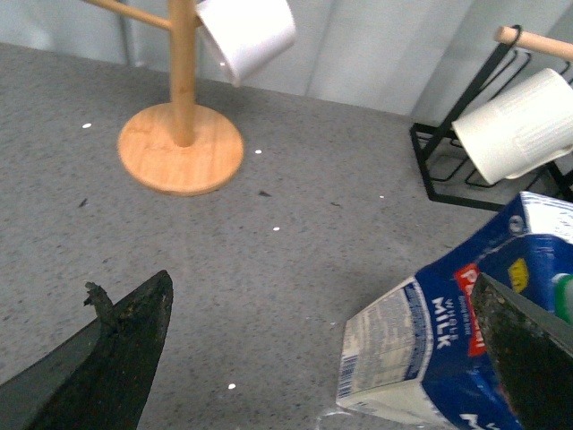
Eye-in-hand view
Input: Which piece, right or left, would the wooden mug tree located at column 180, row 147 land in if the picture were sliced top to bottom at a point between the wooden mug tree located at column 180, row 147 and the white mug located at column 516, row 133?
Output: left
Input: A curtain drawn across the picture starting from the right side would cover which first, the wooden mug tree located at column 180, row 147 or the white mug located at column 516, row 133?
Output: the white mug
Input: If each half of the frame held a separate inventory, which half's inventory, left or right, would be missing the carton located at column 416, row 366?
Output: left
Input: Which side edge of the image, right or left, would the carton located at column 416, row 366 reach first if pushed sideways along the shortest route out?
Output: right
